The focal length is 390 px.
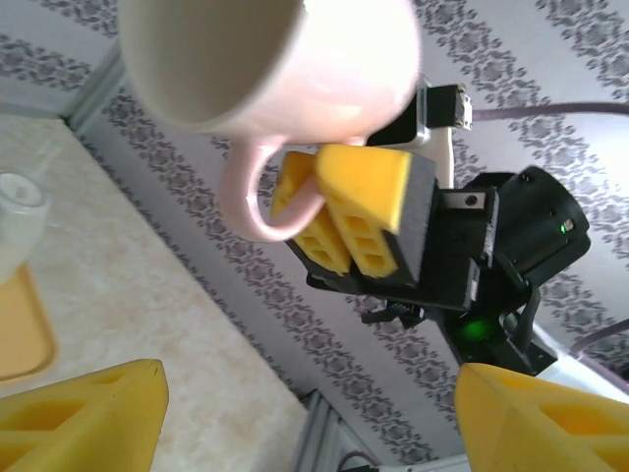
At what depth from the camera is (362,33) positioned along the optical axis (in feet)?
0.356

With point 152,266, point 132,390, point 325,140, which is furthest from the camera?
point 152,266

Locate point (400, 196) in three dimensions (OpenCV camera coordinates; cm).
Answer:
(3.5, -1.7, 14.8)

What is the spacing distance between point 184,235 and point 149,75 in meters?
0.687

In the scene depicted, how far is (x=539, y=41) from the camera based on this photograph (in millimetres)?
588

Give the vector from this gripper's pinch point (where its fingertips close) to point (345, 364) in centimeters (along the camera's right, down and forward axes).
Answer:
(7.2, 20.8, 65.7)

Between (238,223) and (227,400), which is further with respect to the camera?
(227,400)

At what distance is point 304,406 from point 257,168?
698 millimetres

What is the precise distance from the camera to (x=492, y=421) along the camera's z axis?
0.076 meters

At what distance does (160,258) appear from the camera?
0.667m

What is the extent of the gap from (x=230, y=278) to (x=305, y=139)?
66.5 centimetres

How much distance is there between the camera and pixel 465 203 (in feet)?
0.651

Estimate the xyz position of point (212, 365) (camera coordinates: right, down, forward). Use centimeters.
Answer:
(-14.6, 19.3, 59.1)

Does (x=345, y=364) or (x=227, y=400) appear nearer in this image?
(x=227, y=400)

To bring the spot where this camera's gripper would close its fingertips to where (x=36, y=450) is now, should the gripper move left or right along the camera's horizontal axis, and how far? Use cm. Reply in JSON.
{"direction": "left", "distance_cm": 4.0}

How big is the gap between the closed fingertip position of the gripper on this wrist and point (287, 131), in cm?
7.3

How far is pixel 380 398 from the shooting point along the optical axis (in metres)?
0.747

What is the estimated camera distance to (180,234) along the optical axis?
30.57 inches

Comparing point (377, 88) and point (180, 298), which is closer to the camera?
point (377, 88)

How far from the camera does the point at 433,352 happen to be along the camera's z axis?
70.9 centimetres

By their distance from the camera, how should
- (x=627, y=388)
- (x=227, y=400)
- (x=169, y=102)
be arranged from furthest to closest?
(x=227, y=400) → (x=627, y=388) → (x=169, y=102)

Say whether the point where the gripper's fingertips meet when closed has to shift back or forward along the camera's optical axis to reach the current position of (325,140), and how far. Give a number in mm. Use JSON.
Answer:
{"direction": "forward", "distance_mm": 50}

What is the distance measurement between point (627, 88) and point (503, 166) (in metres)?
0.199

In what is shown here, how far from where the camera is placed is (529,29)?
0.588m

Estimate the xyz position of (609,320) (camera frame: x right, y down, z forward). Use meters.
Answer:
(0.500, 0.134, 0.633)

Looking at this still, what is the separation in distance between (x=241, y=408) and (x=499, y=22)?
2.341ft

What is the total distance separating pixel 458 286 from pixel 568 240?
4.87 inches
